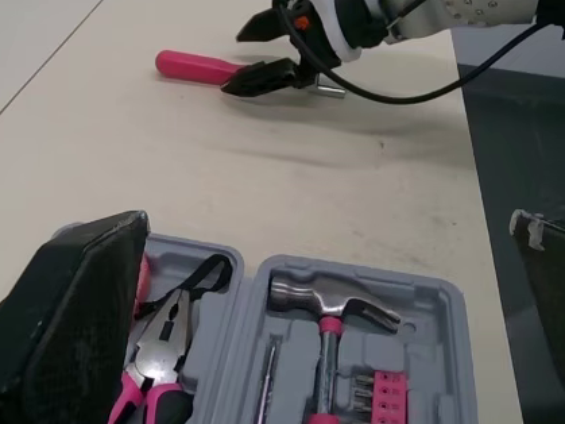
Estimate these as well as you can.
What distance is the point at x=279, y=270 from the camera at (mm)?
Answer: 311 mm
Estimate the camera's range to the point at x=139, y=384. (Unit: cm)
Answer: 26.2 cm
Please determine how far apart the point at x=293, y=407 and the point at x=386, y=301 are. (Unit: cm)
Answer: 8.3 cm
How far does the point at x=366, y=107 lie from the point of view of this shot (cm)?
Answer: 45.0 cm
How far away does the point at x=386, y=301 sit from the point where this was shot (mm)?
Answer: 307 mm
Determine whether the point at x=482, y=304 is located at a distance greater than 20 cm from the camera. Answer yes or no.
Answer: yes
